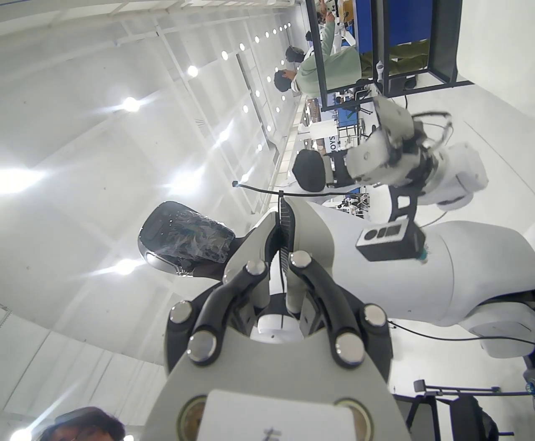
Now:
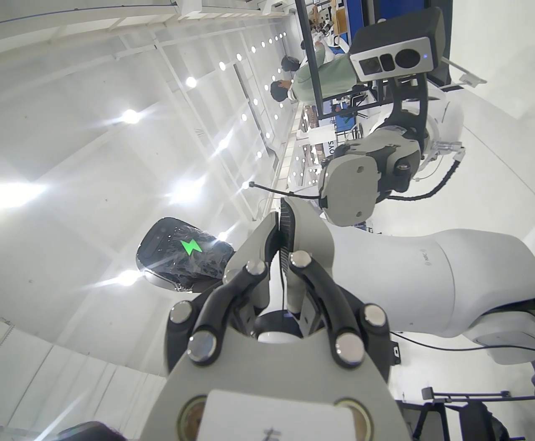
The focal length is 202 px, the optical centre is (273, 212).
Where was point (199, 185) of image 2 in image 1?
[198, 176]
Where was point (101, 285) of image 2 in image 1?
[99, 273]
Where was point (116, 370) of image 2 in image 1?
[113, 357]
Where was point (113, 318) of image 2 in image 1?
[110, 306]
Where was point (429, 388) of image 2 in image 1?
[422, 381]
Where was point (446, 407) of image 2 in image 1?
[437, 400]
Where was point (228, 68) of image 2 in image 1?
[231, 58]
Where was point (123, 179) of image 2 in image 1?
[122, 168]
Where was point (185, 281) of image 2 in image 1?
[187, 264]
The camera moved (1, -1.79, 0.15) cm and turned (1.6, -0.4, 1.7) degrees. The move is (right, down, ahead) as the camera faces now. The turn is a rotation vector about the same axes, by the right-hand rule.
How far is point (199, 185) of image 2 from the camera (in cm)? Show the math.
Match in image 1: (198, 176)
Lens distortion: small
With the camera's turn undone = (198, 176) rotated by (-1.6, 0.4, -1.7) degrees = (199, 184)
Parallax in y = 184 − 185 = -1 px, too small to triangulate
Depth by eye ≈ 450.3 cm
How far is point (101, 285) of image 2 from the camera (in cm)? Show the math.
Match in image 1: (99, 273)
Lens distortion: too large to triangulate
Depth by eye ≈ 317.5 cm
